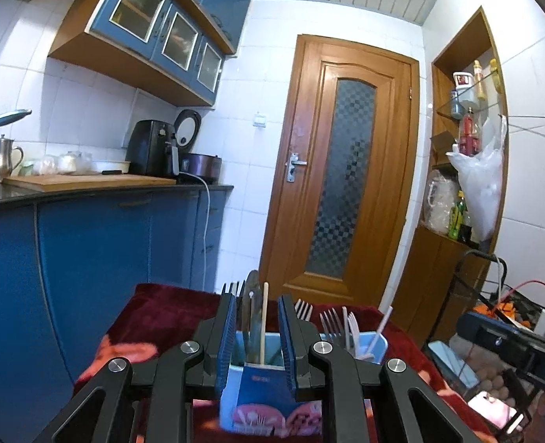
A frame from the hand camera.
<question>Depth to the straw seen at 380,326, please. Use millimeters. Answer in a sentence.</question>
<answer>The depth of the straw seen at 380,326 is 262 millimetres.</answer>
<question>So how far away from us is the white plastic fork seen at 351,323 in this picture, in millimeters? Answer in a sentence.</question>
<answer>Measured from the camera, the white plastic fork seen at 351,323 is 247 millimetres away.</answer>
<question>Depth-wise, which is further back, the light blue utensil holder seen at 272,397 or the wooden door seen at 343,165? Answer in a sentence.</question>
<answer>Comparing how far the light blue utensil holder seen at 272,397 and the wooden door seen at 343,165 are from the camera, the farther is the wooden door.</answer>
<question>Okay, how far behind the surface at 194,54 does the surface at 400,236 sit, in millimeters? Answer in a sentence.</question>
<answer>Compared with the surface at 194,54, the surface at 400,236 is farther from the lens by 324 millimetres.</answer>
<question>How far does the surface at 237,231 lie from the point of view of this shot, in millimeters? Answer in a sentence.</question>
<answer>The distance from the camera to the surface at 237,231 is 1597 millimetres.</answer>
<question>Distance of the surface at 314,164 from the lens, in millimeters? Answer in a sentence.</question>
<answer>The picture puts the surface at 314,164 at a depth of 1435 millimetres.</answer>
